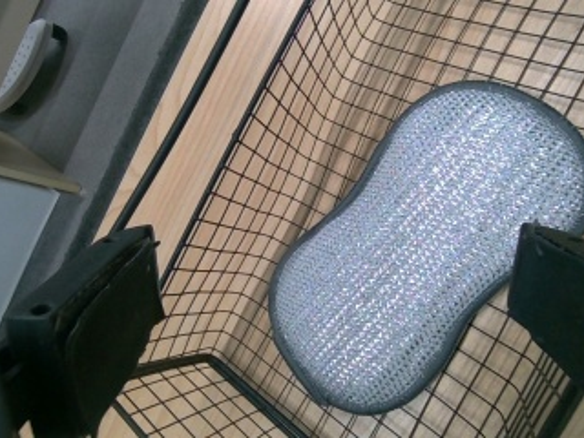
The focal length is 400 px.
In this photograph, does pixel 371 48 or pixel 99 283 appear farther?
pixel 371 48

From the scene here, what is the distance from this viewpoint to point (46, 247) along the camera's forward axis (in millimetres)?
1205

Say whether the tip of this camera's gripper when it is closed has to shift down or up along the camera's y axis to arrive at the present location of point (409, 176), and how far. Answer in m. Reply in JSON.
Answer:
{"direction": "up", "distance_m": 0.028}

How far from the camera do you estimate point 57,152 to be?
4.236ft

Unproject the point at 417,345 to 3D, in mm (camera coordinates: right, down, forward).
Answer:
(56, 57, 177)

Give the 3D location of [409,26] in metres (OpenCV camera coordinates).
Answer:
(0.068, -0.111, 0.228)

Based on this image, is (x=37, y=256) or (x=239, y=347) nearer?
(x=239, y=347)

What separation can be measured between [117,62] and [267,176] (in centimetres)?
119.5

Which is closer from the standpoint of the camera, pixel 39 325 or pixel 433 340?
pixel 39 325

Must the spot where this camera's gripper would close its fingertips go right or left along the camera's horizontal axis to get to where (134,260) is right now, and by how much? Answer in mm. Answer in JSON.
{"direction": "left", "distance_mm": 41}

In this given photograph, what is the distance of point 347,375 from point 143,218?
0.198m

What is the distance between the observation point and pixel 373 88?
0.232 metres

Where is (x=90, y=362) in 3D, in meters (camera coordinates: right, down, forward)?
(-0.033, 0.024, 0.065)

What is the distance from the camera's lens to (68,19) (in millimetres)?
1390

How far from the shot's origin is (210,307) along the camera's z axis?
257 millimetres

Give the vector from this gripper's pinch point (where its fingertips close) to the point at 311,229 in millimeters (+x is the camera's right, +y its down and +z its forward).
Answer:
(2, -2, 123)

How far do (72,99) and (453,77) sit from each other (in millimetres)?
1401

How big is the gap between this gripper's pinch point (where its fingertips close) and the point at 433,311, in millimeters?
89

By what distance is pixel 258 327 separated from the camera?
0.241 meters

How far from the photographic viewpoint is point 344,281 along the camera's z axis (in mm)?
195

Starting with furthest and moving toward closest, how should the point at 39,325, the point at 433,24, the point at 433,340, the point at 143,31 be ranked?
1. the point at 143,31
2. the point at 433,24
3. the point at 433,340
4. the point at 39,325

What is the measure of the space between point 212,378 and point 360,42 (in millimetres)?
226

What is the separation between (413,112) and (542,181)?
66mm

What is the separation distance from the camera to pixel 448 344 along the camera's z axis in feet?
0.576

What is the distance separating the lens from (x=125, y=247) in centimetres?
8.0

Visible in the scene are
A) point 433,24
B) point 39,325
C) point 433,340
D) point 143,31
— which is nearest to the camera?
point 39,325
